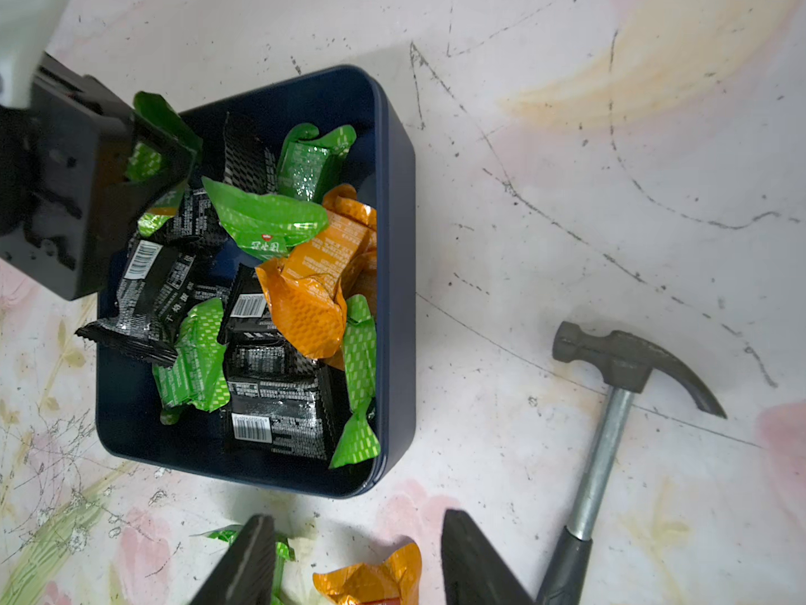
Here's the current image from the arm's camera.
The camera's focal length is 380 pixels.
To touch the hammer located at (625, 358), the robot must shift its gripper 12 cm right, 0 cm up and 8 cm forward.
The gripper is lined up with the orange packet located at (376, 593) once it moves 1 cm right and 12 cm down.
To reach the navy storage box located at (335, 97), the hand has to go left.
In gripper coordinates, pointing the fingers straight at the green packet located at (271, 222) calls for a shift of 4 cm left and 5 cm up.
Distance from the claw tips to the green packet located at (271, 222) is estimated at 14 cm.
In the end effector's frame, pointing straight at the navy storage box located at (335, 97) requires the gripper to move up.
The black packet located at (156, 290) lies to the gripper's left.
